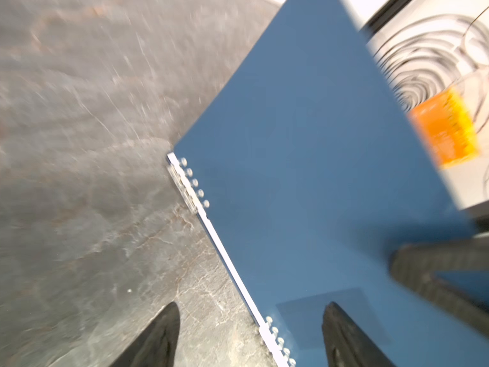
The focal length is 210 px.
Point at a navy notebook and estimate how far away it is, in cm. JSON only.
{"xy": [307, 178], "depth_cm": 12.6}
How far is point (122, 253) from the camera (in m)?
0.146
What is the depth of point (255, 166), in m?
0.142
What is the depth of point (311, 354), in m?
0.161
